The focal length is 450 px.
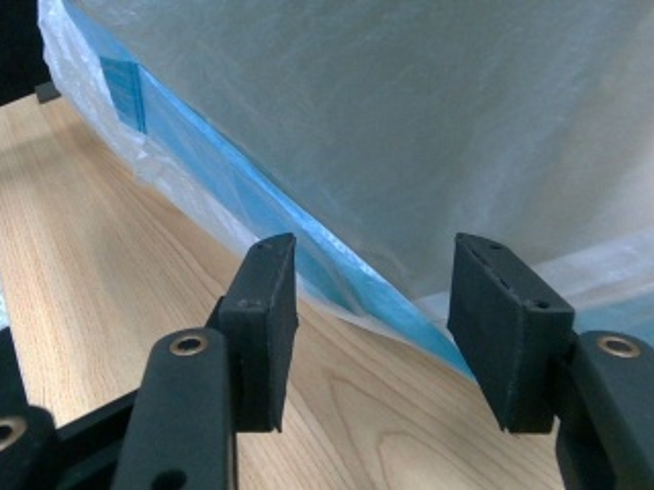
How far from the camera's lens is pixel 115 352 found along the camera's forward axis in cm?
19.3

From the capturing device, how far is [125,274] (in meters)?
0.227

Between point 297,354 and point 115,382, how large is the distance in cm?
7.5

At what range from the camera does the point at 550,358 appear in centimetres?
7.3

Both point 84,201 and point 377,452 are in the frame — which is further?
point 84,201

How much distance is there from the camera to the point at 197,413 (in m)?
0.056

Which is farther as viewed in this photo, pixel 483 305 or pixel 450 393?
pixel 450 393

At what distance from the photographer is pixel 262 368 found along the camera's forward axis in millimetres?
75

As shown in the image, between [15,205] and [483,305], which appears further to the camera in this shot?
[15,205]

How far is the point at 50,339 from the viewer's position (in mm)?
204

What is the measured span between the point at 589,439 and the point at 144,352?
0.171 meters

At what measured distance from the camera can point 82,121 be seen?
1.225ft

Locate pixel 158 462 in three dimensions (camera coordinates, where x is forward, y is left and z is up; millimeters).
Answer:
(49, 18, -24)

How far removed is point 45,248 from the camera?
0.256 metres

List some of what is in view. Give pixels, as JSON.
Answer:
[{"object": "blue hem", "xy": [211, 154]}]

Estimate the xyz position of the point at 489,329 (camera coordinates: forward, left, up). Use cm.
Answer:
(8.5, -3.2, -1.6)

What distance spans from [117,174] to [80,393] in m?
0.165

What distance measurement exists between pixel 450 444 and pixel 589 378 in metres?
0.089
